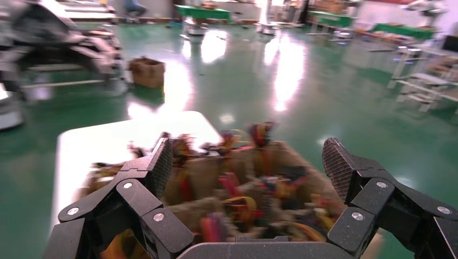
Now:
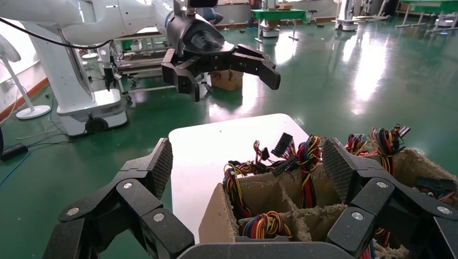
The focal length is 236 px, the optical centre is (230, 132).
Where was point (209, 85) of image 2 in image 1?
[130, 82]
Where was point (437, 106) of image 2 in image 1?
[335, 104]
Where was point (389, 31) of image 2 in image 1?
[302, 37]
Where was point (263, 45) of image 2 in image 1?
[190, 42]
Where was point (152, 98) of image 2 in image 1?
[59, 95]
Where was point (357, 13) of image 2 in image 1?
[276, 19]
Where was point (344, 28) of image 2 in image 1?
[265, 31]
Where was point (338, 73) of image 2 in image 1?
[260, 73]
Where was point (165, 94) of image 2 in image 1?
[76, 90]
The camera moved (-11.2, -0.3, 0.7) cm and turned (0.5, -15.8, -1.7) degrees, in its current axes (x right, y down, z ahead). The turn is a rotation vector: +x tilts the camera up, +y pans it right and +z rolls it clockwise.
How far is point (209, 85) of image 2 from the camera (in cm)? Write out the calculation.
In image 1: (130, 82)
Lens distortion: small
Corrected for the turn = (130, 82) rotated by (-0.5, 15.8, 1.7) degrees = (202, 86)
Shift in x = 202 - 209 = -7 px, too small to triangulate
Estimated depth ~ 307.2 cm
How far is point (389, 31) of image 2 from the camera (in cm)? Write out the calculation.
In image 1: (302, 37)
Lens distortion: small
Corrected for the turn = (302, 37) rotated by (-0.5, 15.8, 1.7) degrees = (385, 30)
Shift in x = 385 - 389 = -4 px, too small to triangulate
Estimated depth ~ 558.6 cm
